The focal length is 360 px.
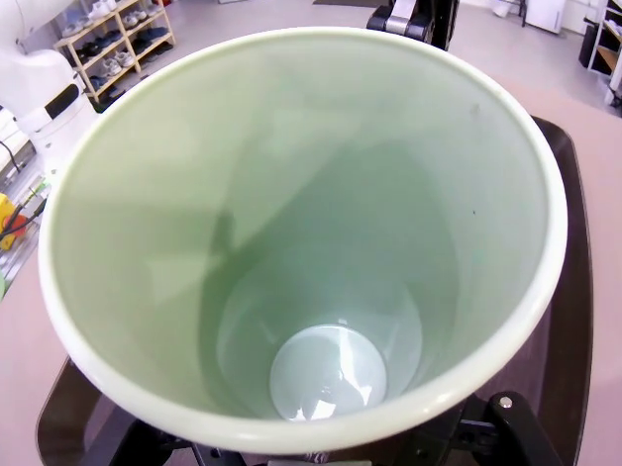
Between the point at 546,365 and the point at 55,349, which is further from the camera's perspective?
the point at 55,349

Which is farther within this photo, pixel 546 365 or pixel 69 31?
pixel 69 31

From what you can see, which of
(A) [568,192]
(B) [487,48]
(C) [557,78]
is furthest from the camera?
(B) [487,48]

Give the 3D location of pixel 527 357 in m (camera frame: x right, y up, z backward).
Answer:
(0.121, -0.070, -0.168)

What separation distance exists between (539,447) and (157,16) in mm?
3326

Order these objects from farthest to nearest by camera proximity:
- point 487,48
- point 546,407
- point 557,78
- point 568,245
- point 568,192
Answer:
point 487,48
point 557,78
point 568,192
point 568,245
point 546,407

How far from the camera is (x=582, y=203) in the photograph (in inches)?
8.00

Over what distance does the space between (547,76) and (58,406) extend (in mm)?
2658

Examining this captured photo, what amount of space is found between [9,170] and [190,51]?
234.1 centimetres

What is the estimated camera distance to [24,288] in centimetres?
24.8

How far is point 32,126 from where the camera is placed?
367mm

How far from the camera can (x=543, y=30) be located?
7.669 feet

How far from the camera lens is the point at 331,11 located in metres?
2.700

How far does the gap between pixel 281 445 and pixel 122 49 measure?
3.098 metres

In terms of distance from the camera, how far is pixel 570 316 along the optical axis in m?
0.171

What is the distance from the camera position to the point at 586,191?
232 mm

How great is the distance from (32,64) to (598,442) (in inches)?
25.38

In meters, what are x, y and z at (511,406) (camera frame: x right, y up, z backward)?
(0.054, -0.046, -0.078)

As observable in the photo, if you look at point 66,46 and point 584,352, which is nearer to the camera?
point 584,352

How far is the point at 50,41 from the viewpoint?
1.999 metres

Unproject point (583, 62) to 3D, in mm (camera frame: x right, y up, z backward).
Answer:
(2066, 1319, -1946)

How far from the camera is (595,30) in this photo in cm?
169.8

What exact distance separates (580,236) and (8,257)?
2.540ft
